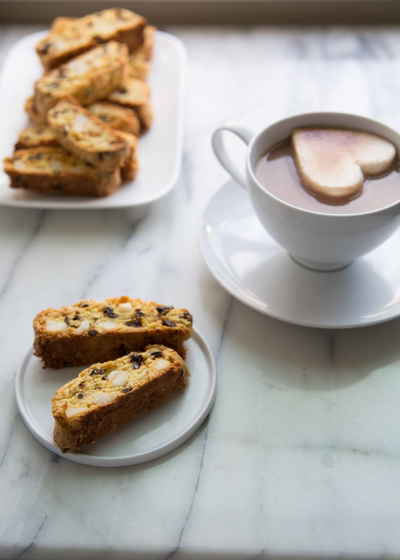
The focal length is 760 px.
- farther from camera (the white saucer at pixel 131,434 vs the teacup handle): The teacup handle.
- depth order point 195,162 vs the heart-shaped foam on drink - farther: Point 195,162.
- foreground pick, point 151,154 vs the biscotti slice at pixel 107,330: The biscotti slice at pixel 107,330.
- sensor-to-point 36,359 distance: 49 centimeters.
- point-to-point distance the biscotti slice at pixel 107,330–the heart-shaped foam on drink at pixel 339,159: 19 centimeters.
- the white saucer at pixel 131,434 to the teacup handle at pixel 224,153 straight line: 22 centimeters.
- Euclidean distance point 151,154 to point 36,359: 23 centimeters.
